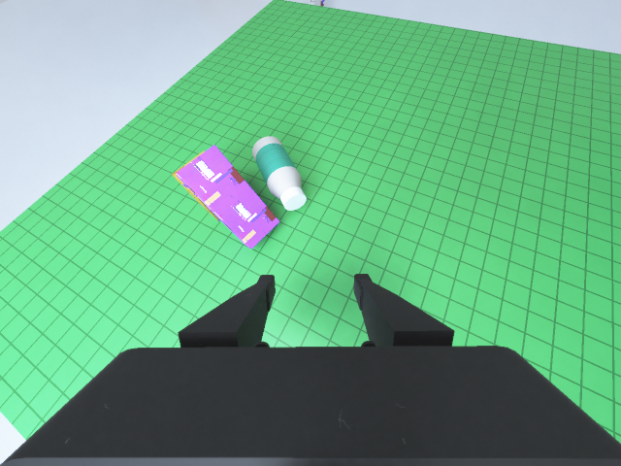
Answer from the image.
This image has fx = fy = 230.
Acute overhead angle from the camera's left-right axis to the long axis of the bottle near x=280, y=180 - 65°
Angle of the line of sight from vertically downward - 26°
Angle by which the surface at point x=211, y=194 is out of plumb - 44°
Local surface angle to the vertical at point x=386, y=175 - 90°
